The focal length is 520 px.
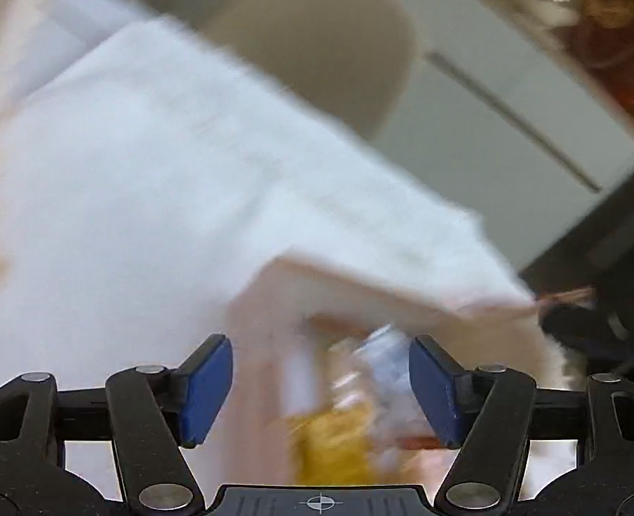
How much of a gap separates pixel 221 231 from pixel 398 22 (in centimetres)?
67.6

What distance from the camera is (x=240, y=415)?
297 mm

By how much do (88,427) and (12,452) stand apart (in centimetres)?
2.4

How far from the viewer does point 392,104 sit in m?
0.947

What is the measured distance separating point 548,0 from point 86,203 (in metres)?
1.232

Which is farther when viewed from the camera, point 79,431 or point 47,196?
point 47,196

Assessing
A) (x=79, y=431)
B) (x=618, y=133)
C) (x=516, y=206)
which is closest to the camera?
(x=79, y=431)

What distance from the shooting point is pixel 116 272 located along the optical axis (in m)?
0.336

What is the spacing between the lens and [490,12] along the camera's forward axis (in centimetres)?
106.5

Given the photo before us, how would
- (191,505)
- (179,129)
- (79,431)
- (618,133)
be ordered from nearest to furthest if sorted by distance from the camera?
1. (191,505)
2. (79,431)
3. (179,129)
4. (618,133)

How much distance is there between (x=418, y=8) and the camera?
1.094m

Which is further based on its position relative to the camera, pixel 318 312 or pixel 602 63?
pixel 602 63

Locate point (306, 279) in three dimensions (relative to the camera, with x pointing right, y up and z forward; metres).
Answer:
(-0.007, -0.015, 0.356)

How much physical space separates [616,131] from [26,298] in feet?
4.387

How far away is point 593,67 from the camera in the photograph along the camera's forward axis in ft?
4.243

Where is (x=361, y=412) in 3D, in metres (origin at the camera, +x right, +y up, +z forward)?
(0.029, -0.101, 0.332)

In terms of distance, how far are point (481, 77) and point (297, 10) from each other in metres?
0.515

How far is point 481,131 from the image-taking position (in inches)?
49.05

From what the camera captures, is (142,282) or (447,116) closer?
(142,282)

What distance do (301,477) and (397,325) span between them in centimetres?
16.1

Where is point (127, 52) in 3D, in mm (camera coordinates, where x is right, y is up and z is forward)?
(-196, 209, 483)

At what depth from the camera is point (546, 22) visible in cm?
114.8

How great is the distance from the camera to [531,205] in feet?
4.388
